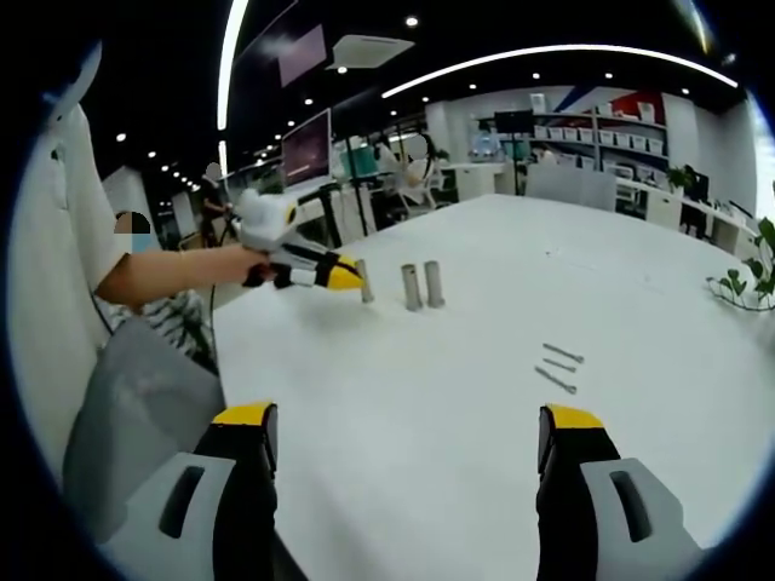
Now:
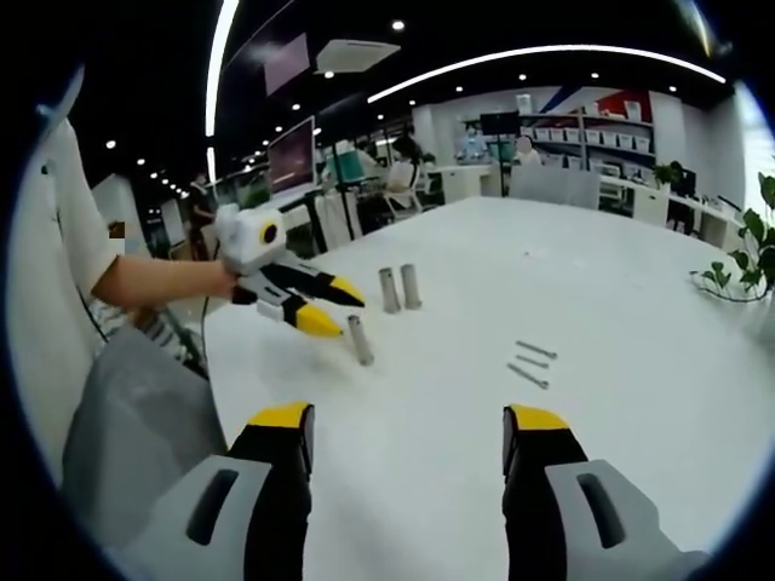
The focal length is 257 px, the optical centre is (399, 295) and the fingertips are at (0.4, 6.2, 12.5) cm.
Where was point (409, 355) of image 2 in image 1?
[434, 353]
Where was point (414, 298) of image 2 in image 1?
[437, 296]
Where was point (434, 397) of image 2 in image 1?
[460, 398]
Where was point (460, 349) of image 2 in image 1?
[486, 349]
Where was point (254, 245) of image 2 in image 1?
[280, 224]
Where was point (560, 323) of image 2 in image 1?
[584, 326]
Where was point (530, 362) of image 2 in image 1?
[557, 366]
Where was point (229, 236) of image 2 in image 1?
[252, 217]
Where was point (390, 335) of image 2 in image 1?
[413, 333]
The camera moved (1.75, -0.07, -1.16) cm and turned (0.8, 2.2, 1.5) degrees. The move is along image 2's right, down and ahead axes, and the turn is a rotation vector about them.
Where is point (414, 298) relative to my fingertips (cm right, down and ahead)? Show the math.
Same point in image 1: (437, 296)
Lens distortion: small
Corrected for the turn = (437, 296) rotated by (-0.8, -2.2, -1.5) degrees = (427, 299)
Parallax in x = 427 − 414 = 13 px
Pixels from centre = 427 − 399 = 28 px
Depth = (focal length × move right − pixels from centre × move ahead) ÷ parallax = (257 × 1.75 − 28 × (-1.16)) ÷ 13 = (449.75 − (-32.48)) ÷ 13 = 482.23 ÷ 13 = 37.1 cm
Right of the camera = (x − centre x) × depth ÷ focal length = (414 − 399) × 37.1 ÷ 257 = 2.2 cm
Down from the camera = (y − centre y) × depth ÷ focal length = (298 − 295) × 37.1 ÷ 257 = 0.4 cm
Offset = (right, down, depth) − fingertips = (2.2, 0.4, 37.1) − (0.4, 6.2, 12.5) = (1.8, -5.8, 24.6) cm
Would the fingertips close on that exact spot? no
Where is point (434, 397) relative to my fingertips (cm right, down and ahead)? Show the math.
Same point in image 1: (460, 398)
Lens distortion: too large to triangulate
Depth by eye ≈ 23.4 cm
Right of the camera ≈ 3.3 cm
Down from the camera ≈ 9.9 cm
Offset = (right, down, depth) − fingertips = (3.3, 9.9, 23.4) − (0.4, 6.2, 12.5) = (2.9, 3.7, 10.9) cm
Would the fingertips close on that exact spot? no
